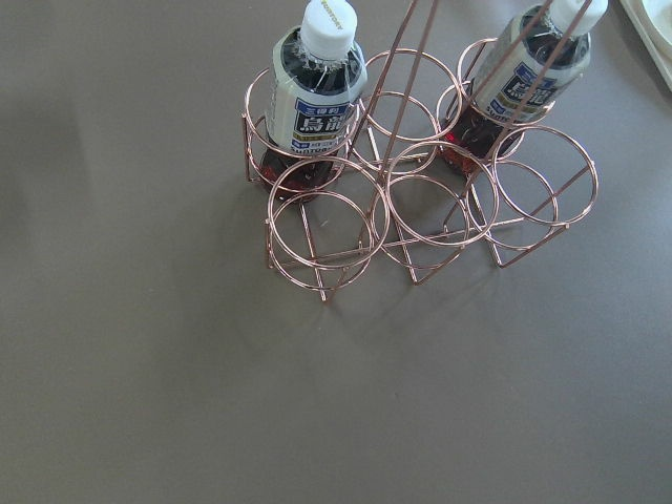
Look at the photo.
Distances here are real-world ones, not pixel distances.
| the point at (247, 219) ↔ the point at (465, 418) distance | 263 millimetres |
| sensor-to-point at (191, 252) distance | 437 millimetres |
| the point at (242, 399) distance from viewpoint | 402 millimetres |
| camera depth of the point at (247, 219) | 454 millimetres |
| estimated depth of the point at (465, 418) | 423 millimetres |
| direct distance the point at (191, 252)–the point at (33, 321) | 137 millimetres |
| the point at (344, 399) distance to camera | 414 millimetres |
